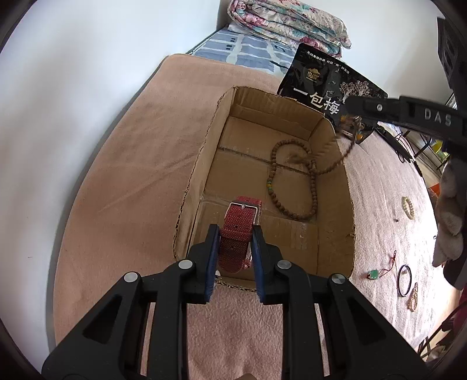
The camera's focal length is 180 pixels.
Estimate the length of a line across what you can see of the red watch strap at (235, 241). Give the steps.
Actual span ≈ 5.5 cm
Opposite edges: (230, 273), (244, 196)
Span in pixels = √((244 − 230)² + (273 − 196)²) = 78 px
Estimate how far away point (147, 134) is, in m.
0.245
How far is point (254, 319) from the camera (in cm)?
15.4
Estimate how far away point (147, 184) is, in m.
0.206
